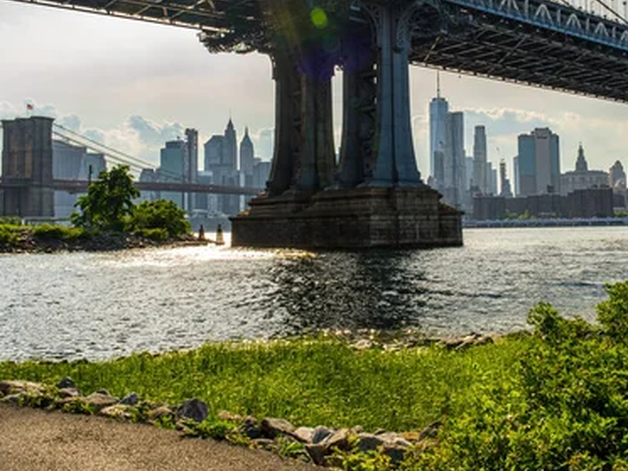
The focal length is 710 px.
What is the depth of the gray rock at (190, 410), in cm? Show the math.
Endpoints: (176, 410), (208, 410)
Actual size ≈ 37.8 cm
Size in pixels = 208 - 176 = 32 px
Depth = focal length * actual size / size in pixels = 710 * 37.8 / 32 = 838.7 cm
